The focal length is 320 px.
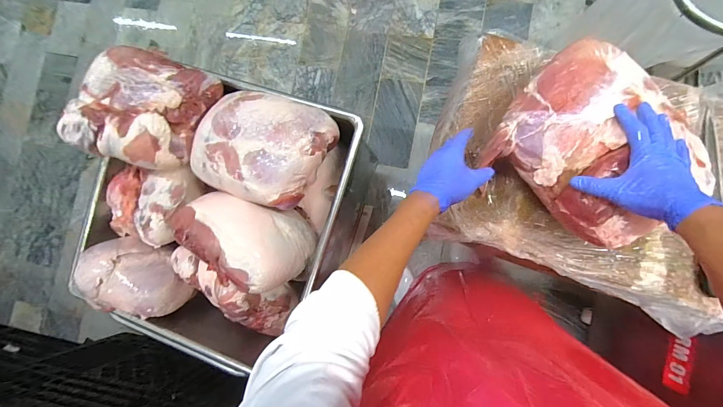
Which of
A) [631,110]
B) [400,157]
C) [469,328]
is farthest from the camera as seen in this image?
[400,157]

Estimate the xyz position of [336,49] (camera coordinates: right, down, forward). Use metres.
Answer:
(-0.110, -0.690, 1.446)

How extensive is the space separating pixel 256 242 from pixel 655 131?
27.64 inches

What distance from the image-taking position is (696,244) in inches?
14.39

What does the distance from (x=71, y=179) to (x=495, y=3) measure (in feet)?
6.679

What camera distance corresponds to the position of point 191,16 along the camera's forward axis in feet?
4.882

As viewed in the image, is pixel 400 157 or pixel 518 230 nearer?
pixel 518 230

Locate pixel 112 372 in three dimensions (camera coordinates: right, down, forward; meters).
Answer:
(-0.901, 0.612, 1.170)

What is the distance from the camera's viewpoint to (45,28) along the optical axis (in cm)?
144.9

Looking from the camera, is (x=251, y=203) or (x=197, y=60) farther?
(x=197, y=60)

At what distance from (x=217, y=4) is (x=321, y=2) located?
1.578ft

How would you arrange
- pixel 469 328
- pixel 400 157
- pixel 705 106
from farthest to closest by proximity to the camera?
pixel 400 157, pixel 705 106, pixel 469 328

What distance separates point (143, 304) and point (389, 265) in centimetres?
69.5

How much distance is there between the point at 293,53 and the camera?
147.1 cm

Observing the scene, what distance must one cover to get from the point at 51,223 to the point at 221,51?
1.146 m

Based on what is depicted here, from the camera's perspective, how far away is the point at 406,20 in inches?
55.75

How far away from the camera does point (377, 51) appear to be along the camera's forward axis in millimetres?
1432

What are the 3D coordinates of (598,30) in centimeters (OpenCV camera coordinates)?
(68.6, -50.0, 93.8)

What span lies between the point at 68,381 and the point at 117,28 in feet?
4.817

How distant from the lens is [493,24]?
1.383 metres

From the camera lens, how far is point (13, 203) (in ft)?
4.905

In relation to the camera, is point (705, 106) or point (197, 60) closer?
point (705, 106)

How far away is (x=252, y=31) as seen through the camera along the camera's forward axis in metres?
1.468
